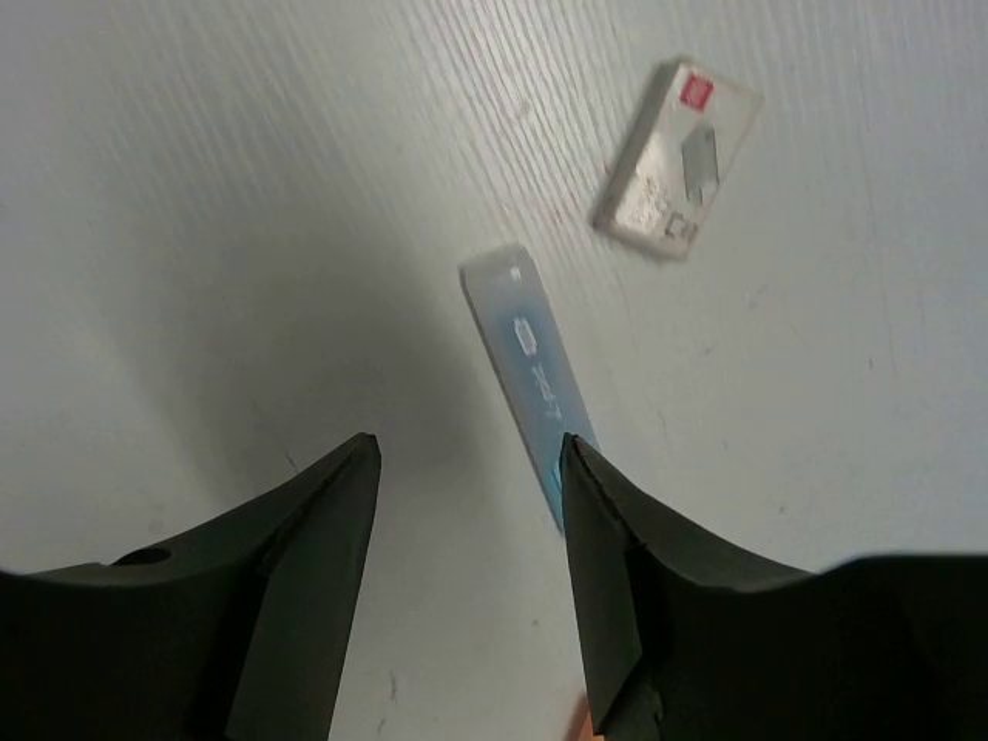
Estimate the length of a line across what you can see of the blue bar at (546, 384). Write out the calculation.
True size ≈ 2.5 cm
Endpoints: (506, 399), (573, 375)
Size in pixels = √((573 - 506)² + (399 - 375)²) = 71 px
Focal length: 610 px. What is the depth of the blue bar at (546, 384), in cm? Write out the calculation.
Distance = focal length · true size / size in pixels = 610 · 2.5 / 71 = 21.5 cm
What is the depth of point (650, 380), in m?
0.226
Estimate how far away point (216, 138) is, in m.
0.182
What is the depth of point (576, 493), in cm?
12.6
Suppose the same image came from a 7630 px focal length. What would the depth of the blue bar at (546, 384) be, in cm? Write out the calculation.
Distance = focal length · true size / size in pixels = 7630 · 2.5 / 71 = 268.7 cm
